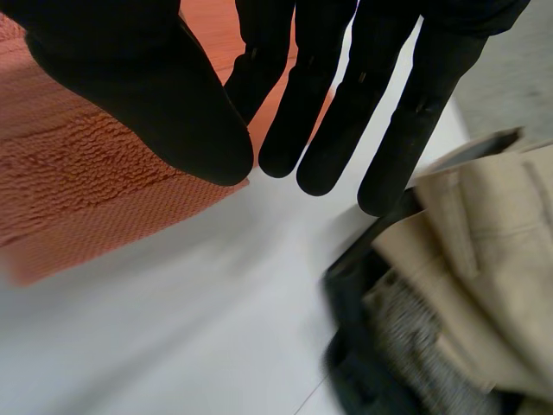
**Question:** camera to the point at x=137, y=261 distance pls
I need it in mm.
**Answer:** 175 mm

**Question:** camera to the point at x=179, y=212 distance pls
I need it in mm.
**Answer:** 195 mm

**Question:** camera to the point at x=463, y=170 distance pls
I need it in mm.
**Answer:** 176 mm

**Question:** camera to the point at x=73, y=311 distance pls
I need it in mm.
**Answer:** 152 mm

